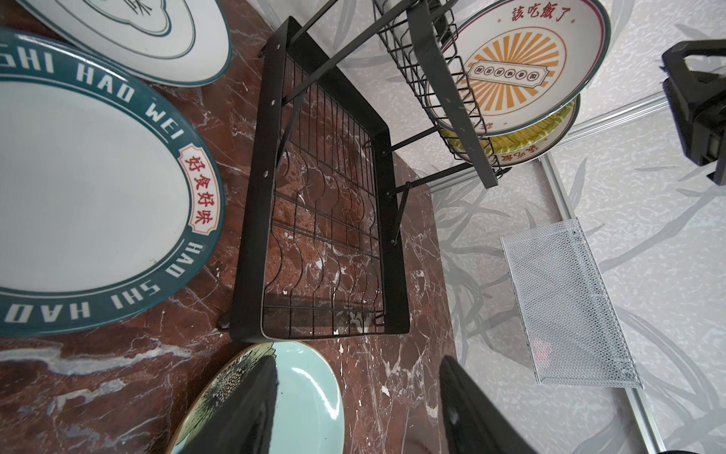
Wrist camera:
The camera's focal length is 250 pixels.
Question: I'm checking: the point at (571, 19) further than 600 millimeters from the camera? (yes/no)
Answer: no

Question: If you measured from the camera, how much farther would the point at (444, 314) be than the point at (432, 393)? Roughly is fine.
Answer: 185 millimeters

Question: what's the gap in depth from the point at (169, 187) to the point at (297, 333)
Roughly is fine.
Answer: 85 millimeters

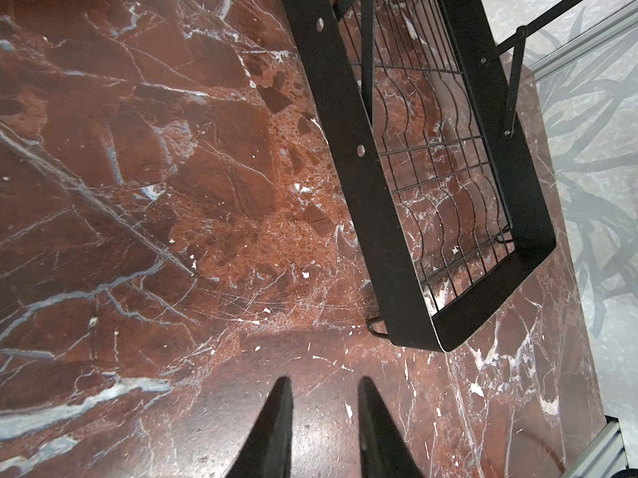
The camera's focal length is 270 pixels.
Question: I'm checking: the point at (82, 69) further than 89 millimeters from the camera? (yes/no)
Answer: yes

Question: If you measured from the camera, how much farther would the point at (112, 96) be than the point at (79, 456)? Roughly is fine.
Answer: 35 millimeters

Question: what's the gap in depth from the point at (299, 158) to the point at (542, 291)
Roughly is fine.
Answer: 206 millimeters

